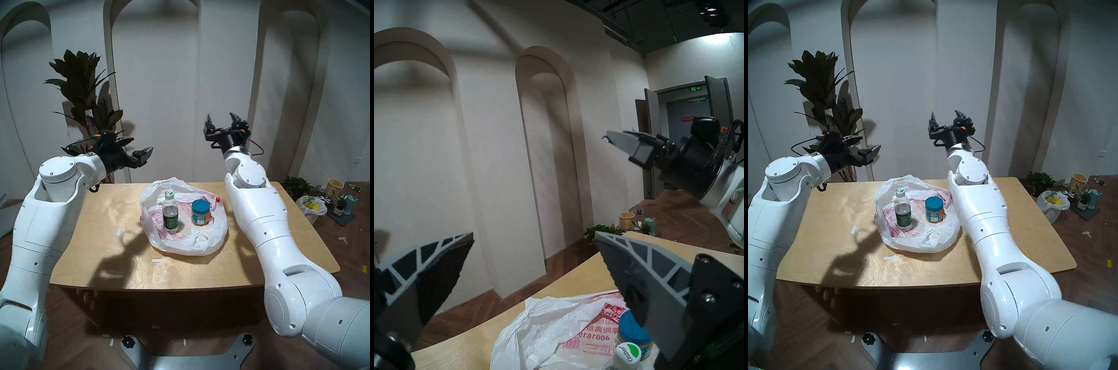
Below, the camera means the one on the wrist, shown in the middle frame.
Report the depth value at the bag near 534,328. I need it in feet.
1.2 ft
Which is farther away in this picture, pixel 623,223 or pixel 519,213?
Pixel 623,223
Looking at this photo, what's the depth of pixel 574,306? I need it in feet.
1.4 ft
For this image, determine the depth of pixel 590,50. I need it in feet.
7.1 ft
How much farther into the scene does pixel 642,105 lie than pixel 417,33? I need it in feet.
9.1 ft
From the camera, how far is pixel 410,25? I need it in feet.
2.8 ft
